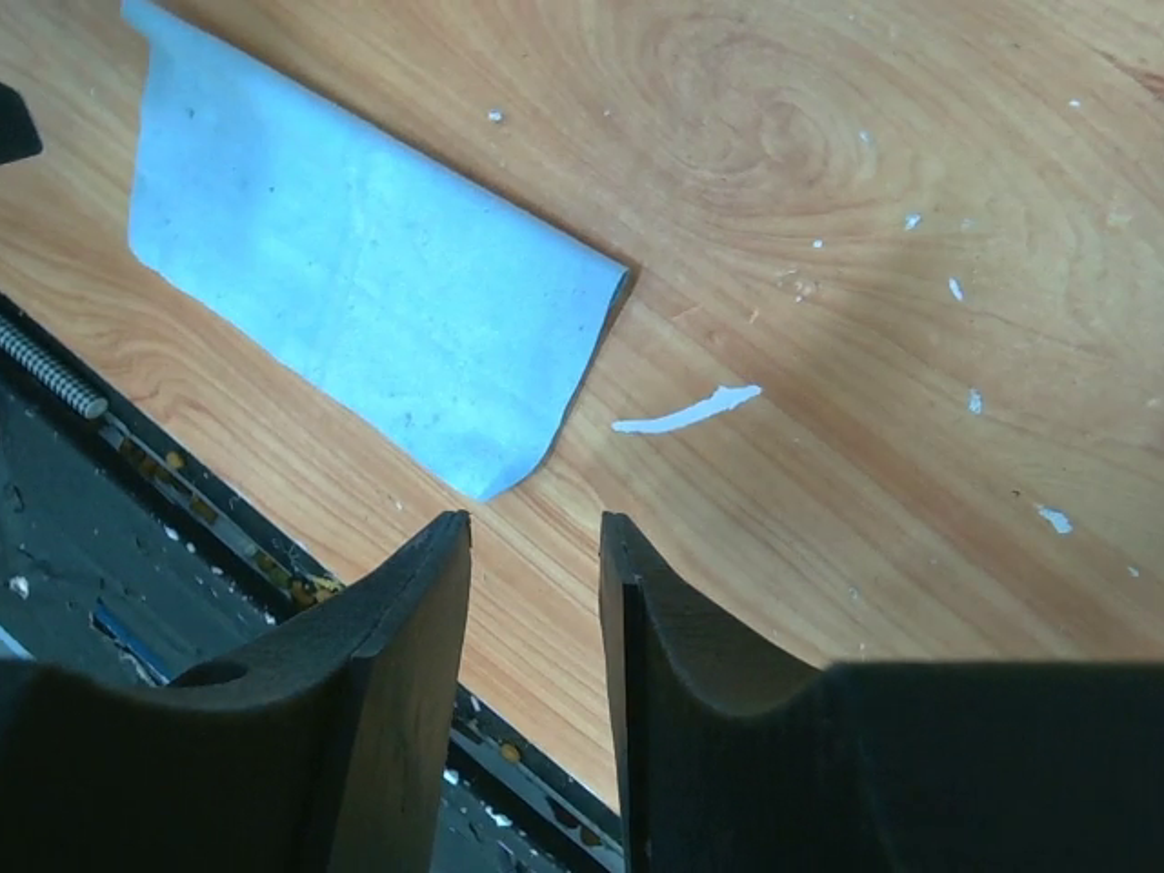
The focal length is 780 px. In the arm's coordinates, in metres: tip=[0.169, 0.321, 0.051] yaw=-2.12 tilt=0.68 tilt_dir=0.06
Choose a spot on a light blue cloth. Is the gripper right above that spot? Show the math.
Light blue cloth: pixel (408, 290)
Spot straight below the gripper: (604, 472)
Offset right in the picture: about -0.049 m
Offset up in the picture: about 0.039 m
Picture right, in the arm's axes = (cos(yaw), sin(yaw)) = (cos(-2.12), sin(-2.12)) = (-0.522, -0.853)
Picture up, in the arm's axes = (-sin(yaw), cos(yaw)) = (0.853, -0.522)
Move = offset right * picture right + offset up * picture up = -0.049 * (-0.522, -0.853) + 0.039 * (0.853, -0.522) = (0.059, 0.021) m
Goal = tip + move = (0.169, 0.321) + (0.059, 0.021) = (0.228, 0.342) m
Length of the move = sqrt(0.059^2 + 0.021^2) = 0.063 m
Lined up (within 0.02 m)? 0.063 >= 0.02, so no
